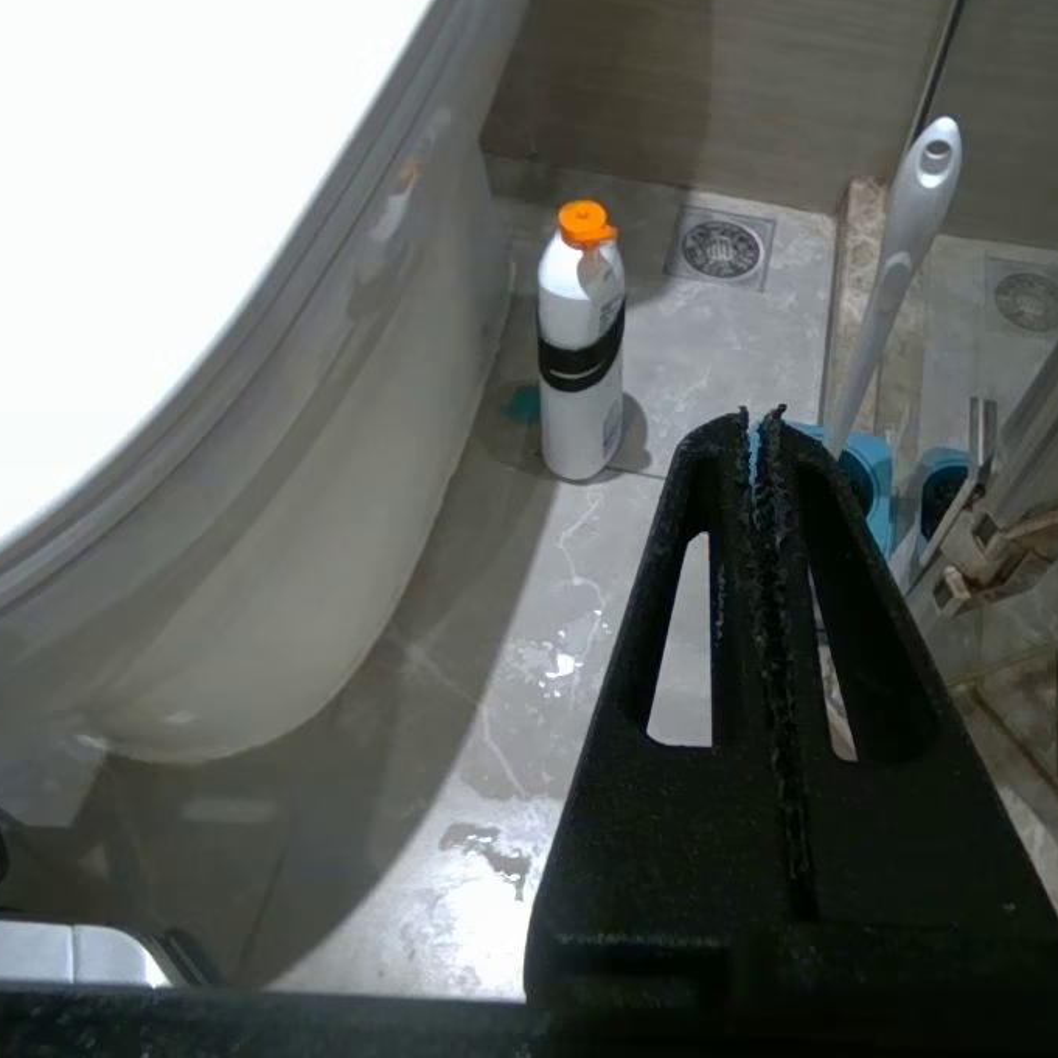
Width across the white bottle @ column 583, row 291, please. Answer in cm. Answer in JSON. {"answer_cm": 5.4}
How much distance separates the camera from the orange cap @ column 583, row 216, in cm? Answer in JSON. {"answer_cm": 59.0}
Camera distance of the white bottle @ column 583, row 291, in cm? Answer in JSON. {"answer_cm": 60.7}
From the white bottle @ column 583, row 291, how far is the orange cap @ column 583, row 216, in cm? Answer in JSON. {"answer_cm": 4.4}
